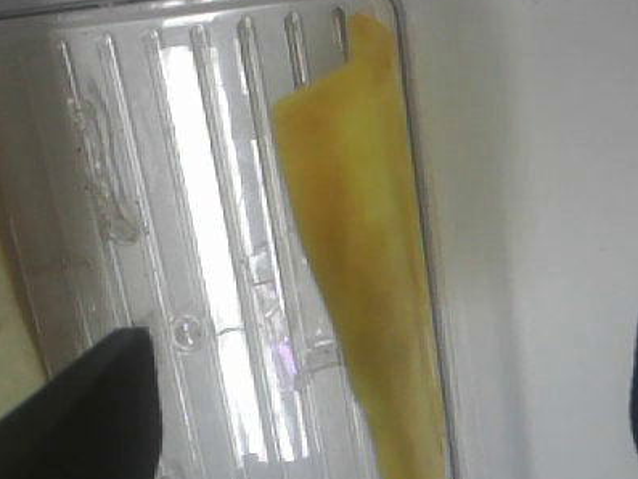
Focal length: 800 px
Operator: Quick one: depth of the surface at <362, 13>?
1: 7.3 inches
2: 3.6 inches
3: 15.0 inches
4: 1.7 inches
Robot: 1
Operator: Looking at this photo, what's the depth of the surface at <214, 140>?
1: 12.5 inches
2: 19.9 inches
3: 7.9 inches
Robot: 3
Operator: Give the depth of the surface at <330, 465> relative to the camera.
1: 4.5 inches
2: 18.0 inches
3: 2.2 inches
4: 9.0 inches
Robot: 4
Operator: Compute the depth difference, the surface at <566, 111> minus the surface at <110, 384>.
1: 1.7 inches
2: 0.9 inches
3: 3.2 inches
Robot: 3
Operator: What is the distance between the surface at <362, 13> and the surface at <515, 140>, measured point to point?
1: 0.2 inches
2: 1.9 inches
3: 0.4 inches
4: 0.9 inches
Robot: 2
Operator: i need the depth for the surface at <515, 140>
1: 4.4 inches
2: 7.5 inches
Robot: 2
